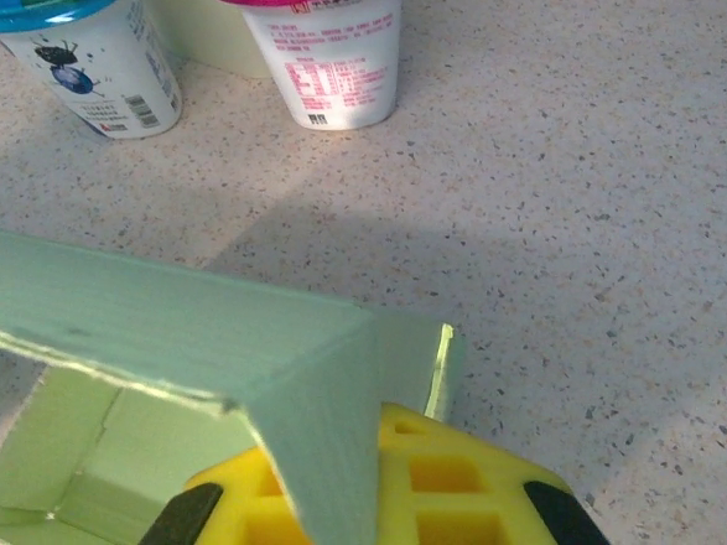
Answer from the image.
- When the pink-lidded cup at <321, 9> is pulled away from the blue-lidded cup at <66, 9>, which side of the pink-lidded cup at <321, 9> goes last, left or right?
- left
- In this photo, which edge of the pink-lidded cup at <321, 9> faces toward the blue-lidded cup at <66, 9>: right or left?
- left
